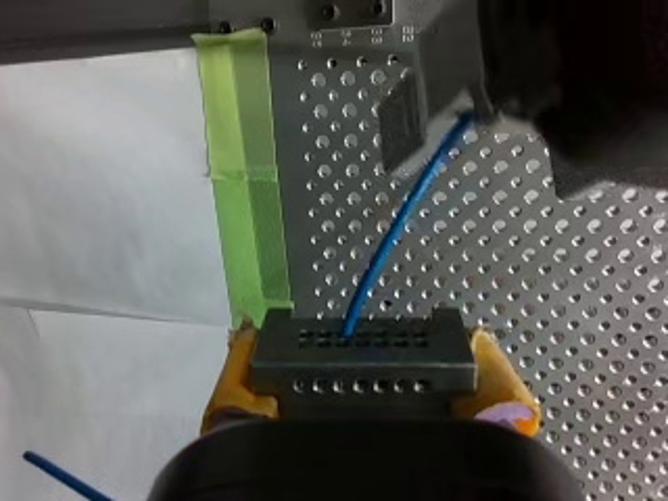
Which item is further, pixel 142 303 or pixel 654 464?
pixel 142 303

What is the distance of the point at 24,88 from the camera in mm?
477

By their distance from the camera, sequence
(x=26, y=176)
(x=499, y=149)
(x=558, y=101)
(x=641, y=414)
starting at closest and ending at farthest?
(x=558, y=101), (x=499, y=149), (x=641, y=414), (x=26, y=176)

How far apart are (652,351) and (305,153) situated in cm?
27.5

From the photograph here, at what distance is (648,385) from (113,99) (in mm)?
430

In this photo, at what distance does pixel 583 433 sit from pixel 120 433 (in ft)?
1.283

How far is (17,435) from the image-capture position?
600 mm

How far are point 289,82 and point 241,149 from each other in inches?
2.31

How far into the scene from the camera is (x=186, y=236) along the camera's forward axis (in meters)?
0.481

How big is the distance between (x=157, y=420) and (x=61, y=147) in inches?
9.47

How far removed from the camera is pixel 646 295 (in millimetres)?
415

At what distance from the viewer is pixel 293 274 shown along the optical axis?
1.539ft

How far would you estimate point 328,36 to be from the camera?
413 mm

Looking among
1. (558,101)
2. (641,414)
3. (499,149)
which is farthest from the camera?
(641,414)

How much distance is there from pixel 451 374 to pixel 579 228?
0.331 meters

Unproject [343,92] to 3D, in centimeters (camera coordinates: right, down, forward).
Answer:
(0.6, -10.5, 42.2)

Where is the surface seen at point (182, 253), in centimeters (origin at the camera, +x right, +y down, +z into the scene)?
(-11.6, 0.3, 48.6)

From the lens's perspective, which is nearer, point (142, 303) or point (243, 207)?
point (243, 207)

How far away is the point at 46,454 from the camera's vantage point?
0.599m

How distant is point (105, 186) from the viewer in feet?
1.595

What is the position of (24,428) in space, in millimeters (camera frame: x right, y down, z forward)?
(-290, 167, 594)

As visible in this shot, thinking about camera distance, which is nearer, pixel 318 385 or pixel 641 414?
pixel 318 385

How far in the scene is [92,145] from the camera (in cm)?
47.8
